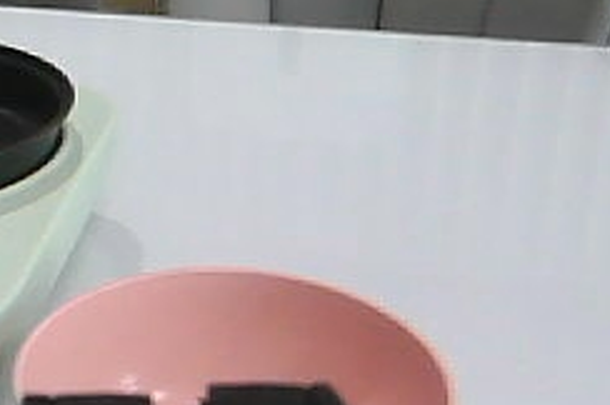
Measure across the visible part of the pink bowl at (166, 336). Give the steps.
Actual span ≈ 13.1 cm
Edges: (19, 358), (448, 381)
Span in pixels = √((448 - 19)² + (381 - 358)²) = 430 px
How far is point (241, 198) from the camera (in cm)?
63.0
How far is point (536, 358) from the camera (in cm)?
49.4
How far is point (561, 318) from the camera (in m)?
0.52
